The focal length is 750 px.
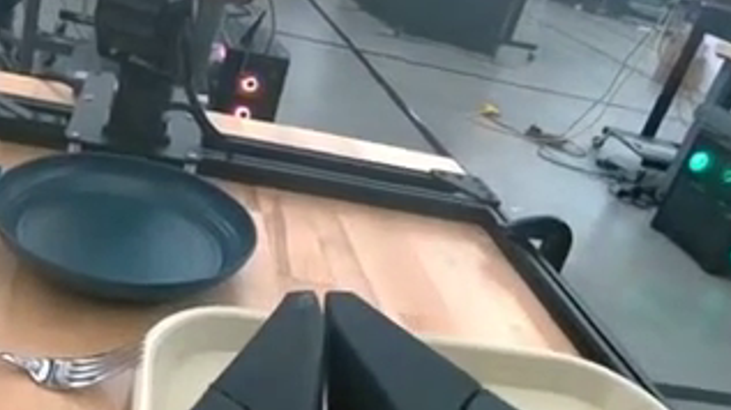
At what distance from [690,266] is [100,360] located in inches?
134.26

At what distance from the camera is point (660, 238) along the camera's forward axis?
364.8 centimetres

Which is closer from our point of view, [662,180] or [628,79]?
[662,180]

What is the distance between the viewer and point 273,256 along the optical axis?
23.91 inches

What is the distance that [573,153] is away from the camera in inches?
171.06

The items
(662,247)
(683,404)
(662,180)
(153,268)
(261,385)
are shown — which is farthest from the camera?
(662,180)

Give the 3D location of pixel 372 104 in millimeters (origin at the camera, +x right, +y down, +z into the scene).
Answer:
(19, -529, 3983)

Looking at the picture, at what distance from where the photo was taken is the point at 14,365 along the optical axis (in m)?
0.397

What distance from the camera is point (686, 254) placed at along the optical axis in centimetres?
355.7

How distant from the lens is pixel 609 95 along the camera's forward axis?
4.889 meters

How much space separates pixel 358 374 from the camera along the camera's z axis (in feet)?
0.281

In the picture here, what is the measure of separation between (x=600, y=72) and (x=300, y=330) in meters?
5.169

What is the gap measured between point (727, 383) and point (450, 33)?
3.134 metres

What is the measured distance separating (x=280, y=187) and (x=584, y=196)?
10.989 feet

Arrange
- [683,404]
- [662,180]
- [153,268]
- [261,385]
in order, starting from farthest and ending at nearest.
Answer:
[662,180], [683,404], [153,268], [261,385]

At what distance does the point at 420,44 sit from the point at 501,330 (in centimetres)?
467.2

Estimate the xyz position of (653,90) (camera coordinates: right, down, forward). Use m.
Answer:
(1.692, -0.683, 4.741)

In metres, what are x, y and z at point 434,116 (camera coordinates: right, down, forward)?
(0.378, -0.515, 4.425)

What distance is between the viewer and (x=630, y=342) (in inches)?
103.57

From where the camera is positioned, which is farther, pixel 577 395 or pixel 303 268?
pixel 303 268

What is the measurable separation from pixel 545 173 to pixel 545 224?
3.375 m

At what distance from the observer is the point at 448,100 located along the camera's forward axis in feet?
15.746

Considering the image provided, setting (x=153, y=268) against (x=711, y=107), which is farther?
(x=711, y=107)
